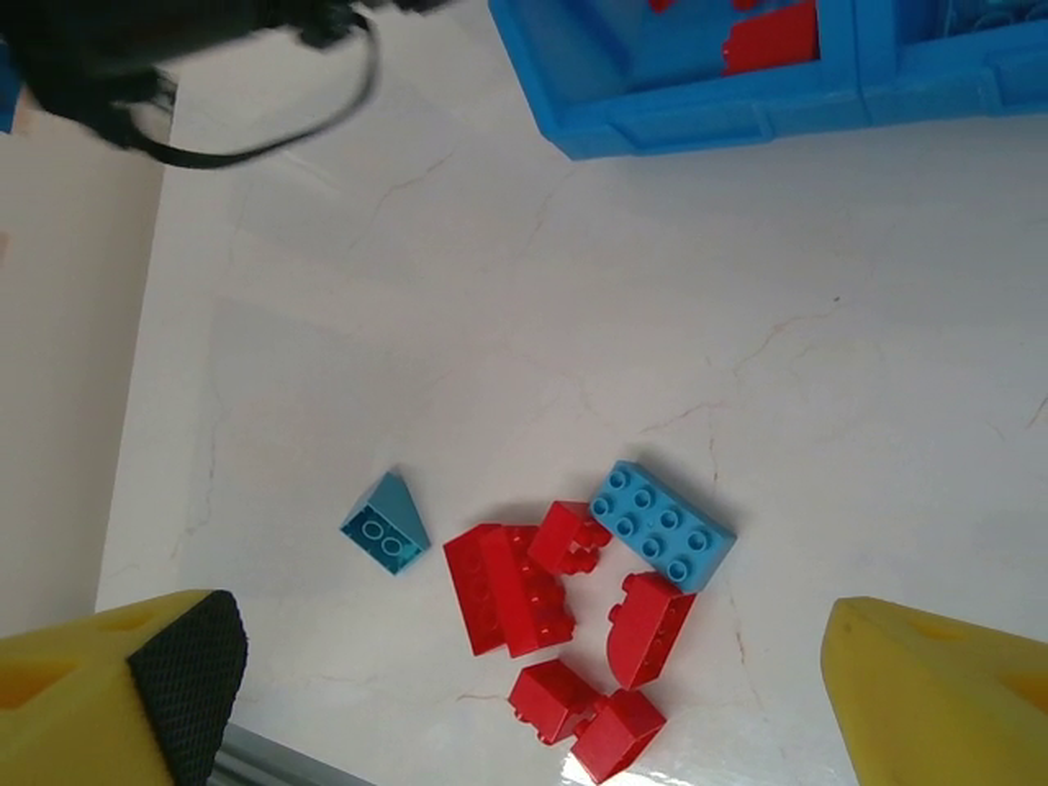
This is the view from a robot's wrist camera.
Q: As a shutter curtain closes across the frame starting from the left, which is hidden last, the small blue sloped brick at column 385, row 524 or the light blue brick at column 662, row 524?
A: the light blue brick
Q: Would a robot be mistaken if it reported that the light blue brick at column 662, row 524 appears left of the small blue sloped brick at column 385, row 524 in the camera image?
A: yes
